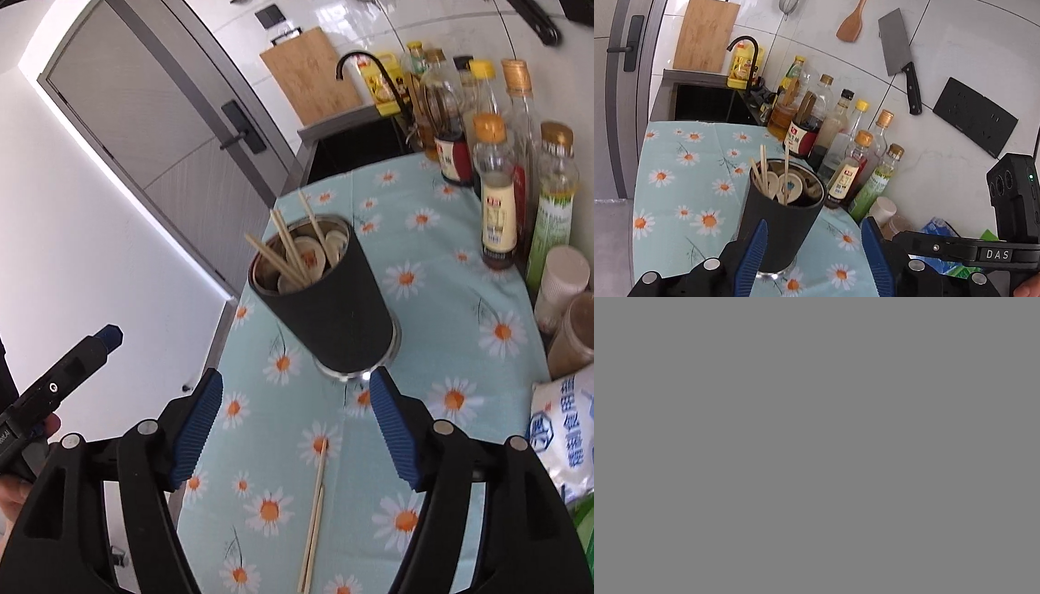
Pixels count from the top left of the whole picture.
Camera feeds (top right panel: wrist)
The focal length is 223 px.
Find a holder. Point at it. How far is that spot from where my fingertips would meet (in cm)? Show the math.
Where the fingertips would meet: pixel (815, 224), depth ≈ 13.1 cm
Holder: pixel (782, 214), depth ≈ 25.0 cm
Forward = object depth − fingertip depth = 25.0 − 13.1 = 11.9 cm
Right of the fingertips ≈ -3.8 cm
Down from the fingertips ≈ 2.0 cm
Straight-line distance = √(forward² + right² + down²) = √(11.9² + (-3.8)² + 2.0²) = 12.7 cm
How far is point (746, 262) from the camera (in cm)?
8.4
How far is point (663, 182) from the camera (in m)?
0.385
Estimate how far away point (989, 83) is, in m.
0.309
